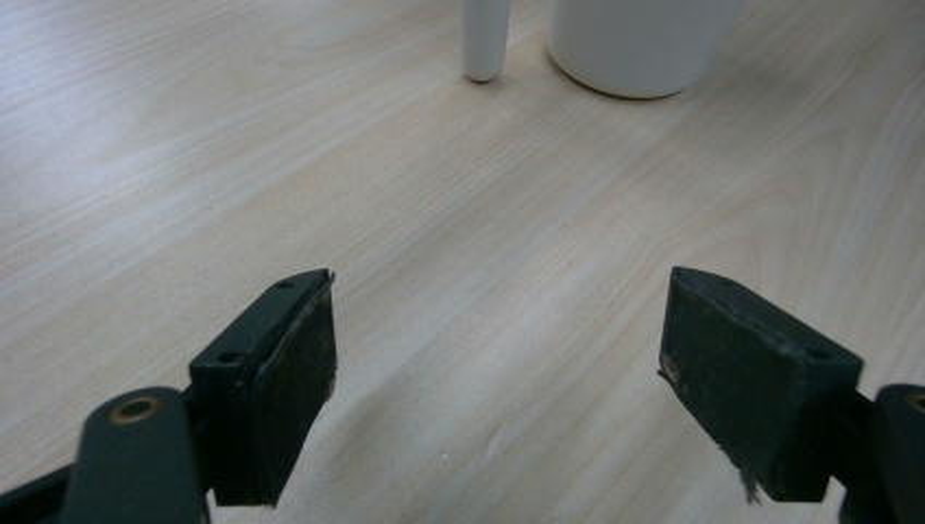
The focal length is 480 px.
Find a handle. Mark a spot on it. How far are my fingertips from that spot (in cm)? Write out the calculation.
Where the fingertips would meet: at (503, 293), depth ≈ 11.4 cm
Handle: at (481, 62), depth ≈ 18.9 cm
Ahead = object depth - fingertip depth = 18.9 - 11.4 = 7.5 cm
Right of the fingertips ≈ -0.2 cm
Down from the fingertips ≈ -8.7 cm
Straight-line distance = sqrt(ahead^2 + right^2 + down^2) = sqrt(7.5^2 + (-0.2)^2 + (-8.7)^2) = 11.5 cm
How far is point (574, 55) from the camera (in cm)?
18.9
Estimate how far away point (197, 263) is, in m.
0.145
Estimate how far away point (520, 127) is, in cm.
18.5
